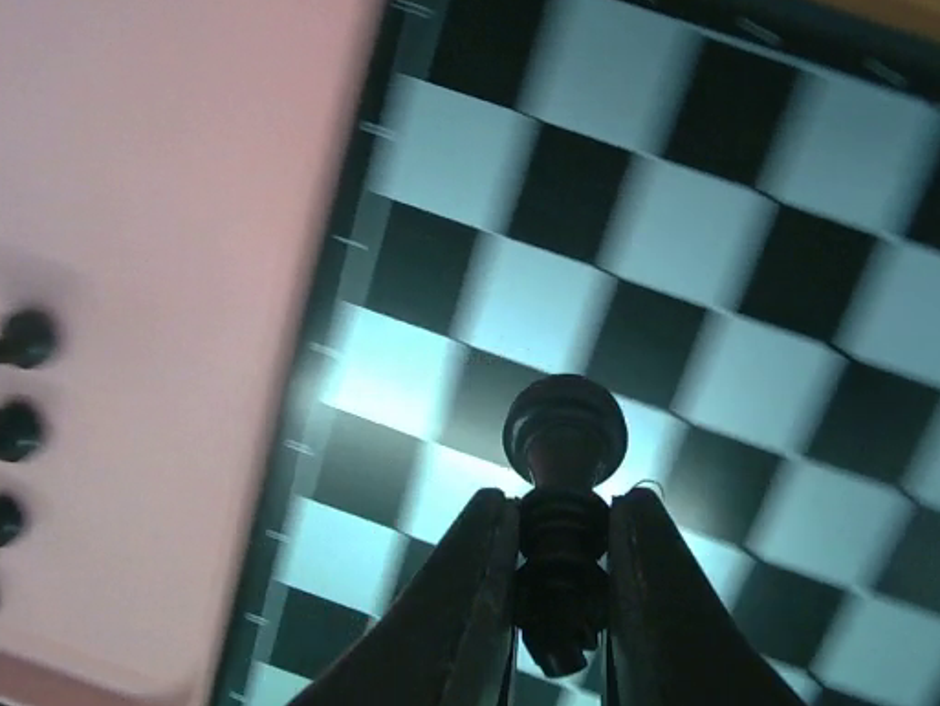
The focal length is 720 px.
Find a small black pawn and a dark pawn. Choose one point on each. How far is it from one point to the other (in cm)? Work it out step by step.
Small black pawn: at (28, 340), depth ~ 21.7 cm
Dark pawn: at (11, 441), depth ~ 22.6 cm
Offset in the image plane ~ 3.5 cm
Depth offset = 22.6 - 21.7 = 0.9 cm
Straight-line distance = sqrt(offset in the image plane**2 + depth offset**2) = sqrt(3.5**2 + 0.9**2) = 3.6 cm
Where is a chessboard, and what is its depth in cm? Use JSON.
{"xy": [845, 277], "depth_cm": 18.3}
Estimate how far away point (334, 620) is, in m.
0.223
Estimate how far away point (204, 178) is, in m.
0.210
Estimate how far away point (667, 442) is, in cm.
19.7
